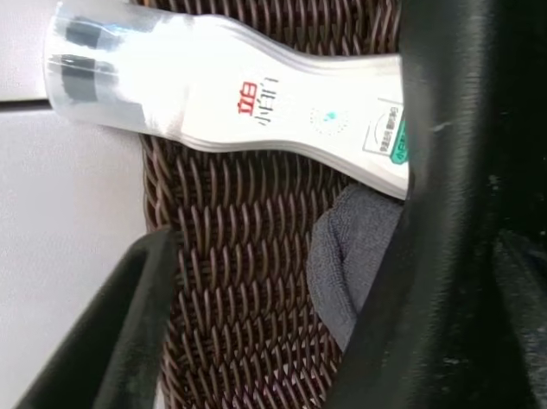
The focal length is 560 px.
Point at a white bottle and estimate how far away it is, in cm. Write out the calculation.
Location: (177, 77)
Edges: (217, 151), (247, 27)
Size in the image = √((247 − 217)² + (151 − 27)²) = 128 px
True size ≈ 4.0 cm
Distance = focal length × true size / size in the image = 560 × 4.0 / 128 = 17.5 cm
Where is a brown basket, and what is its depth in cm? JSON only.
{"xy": [250, 355], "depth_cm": 27.9}
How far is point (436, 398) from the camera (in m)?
0.138
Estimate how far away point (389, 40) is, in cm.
23.6
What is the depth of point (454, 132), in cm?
12.0
